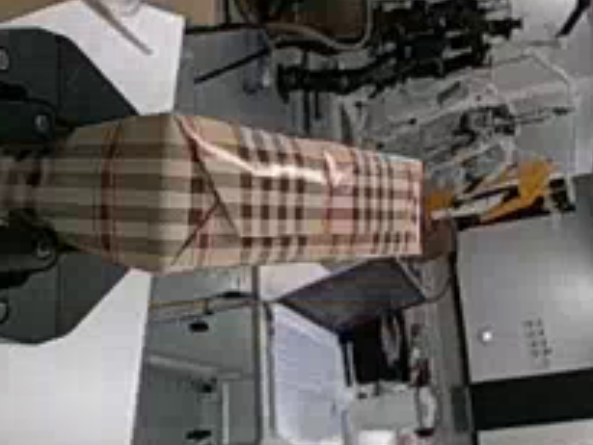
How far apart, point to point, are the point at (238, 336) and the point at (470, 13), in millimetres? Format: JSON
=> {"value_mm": 1893}
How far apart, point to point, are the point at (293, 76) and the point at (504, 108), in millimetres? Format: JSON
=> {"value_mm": 1585}
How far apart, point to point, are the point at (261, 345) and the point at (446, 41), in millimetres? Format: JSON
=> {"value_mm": 2523}
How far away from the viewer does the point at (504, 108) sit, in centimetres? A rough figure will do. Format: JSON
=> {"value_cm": 416}
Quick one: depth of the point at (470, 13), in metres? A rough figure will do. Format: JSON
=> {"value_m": 2.96}
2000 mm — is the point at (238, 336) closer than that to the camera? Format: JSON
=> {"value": false}
